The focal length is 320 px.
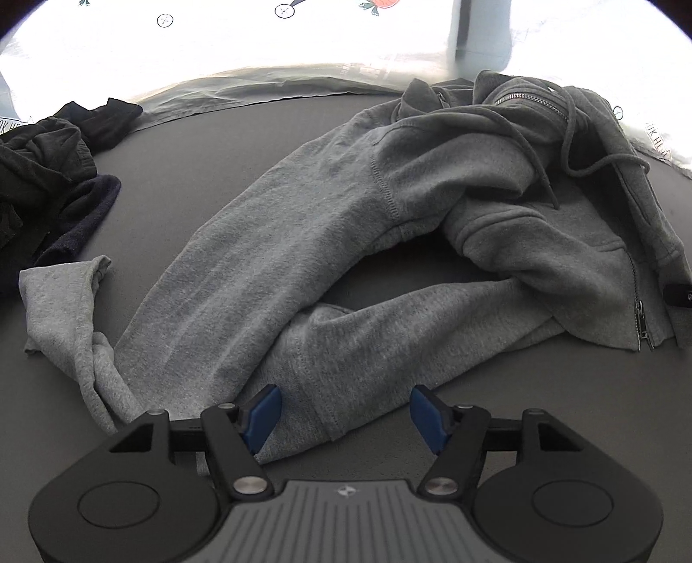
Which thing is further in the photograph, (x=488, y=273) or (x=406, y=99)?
(x=406, y=99)

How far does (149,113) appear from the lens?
0.407 m

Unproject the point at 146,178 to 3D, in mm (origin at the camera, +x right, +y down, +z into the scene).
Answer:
(-241, -166, 315)

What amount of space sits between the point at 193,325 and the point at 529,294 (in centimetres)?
21.9

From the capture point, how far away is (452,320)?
172 millimetres

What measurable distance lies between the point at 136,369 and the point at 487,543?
223 mm

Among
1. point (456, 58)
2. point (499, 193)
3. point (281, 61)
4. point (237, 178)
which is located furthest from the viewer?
point (281, 61)

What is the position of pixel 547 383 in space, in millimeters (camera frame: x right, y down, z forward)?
(121, 41, 162)

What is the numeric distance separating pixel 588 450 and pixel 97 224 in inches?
17.06

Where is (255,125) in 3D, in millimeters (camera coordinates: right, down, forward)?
(-114, -242, 352)

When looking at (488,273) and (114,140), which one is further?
(114,140)

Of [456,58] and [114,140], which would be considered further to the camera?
[114,140]

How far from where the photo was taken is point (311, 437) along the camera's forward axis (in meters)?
0.157

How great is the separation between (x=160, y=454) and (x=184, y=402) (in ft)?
0.379

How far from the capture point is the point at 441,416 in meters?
0.101

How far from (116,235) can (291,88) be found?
32.4 centimetres

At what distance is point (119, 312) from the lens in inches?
8.47

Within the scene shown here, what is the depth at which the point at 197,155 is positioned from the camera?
32.5cm

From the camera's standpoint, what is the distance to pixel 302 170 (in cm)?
27.2

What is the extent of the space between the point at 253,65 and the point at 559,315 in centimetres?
52.7

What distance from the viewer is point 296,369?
15.9 centimetres

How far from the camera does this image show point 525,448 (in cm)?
7.1

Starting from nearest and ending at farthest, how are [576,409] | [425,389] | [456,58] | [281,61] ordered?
[425,389] → [576,409] → [456,58] → [281,61]
